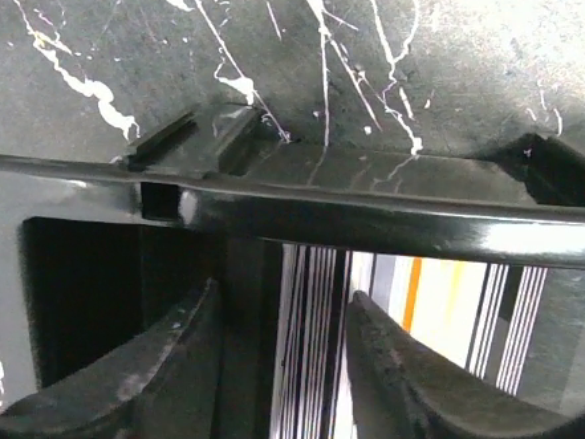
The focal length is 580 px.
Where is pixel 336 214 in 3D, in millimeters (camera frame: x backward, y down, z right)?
(-96, -1, 7)

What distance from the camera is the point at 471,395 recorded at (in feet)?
0.26

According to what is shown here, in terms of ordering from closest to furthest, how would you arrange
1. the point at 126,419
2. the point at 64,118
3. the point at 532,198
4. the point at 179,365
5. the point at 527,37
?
the point at 126,419, the point at 179,365, the point at 532,198, the point at 527,37, the point at 64,118

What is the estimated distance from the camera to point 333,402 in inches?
6.45

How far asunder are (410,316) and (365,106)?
0.06 meters

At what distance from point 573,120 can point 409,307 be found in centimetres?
7.1

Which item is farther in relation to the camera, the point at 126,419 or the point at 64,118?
the point at 64,118

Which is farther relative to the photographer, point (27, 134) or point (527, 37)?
point (27, 134)

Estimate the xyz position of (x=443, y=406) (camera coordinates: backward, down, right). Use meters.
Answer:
(-0.074, 0.024, 0.020)

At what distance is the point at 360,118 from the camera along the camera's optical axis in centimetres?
16.9

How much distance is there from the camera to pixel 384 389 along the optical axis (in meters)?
0.09

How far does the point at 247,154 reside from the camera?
0.14 m

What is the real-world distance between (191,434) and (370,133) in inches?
3.99

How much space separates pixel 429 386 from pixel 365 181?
2.33 inches

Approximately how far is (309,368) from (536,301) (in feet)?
0.22

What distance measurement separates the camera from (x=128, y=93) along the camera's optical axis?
17.3 centimetres

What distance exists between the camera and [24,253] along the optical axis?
4.19 inches

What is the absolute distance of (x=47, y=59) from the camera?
172 millimetres

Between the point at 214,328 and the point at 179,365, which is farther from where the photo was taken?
the point at 214,328

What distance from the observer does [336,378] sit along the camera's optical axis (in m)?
0.16

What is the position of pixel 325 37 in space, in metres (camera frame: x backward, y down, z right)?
(-0.162, -0.051, 0.009)

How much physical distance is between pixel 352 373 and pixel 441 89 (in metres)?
0.08

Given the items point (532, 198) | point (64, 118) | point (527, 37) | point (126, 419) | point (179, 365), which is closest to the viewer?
point (126, 419)
